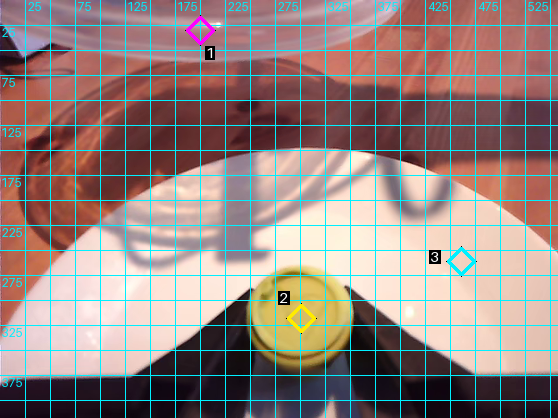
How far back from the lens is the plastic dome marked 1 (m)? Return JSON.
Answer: {"value_m": 0.120}
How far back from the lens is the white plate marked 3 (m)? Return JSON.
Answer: {"value_m": 0.154}
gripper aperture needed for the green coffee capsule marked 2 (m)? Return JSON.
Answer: {"value_m": 0.030}
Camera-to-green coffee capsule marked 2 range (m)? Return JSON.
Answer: {"value_m": 0.108}
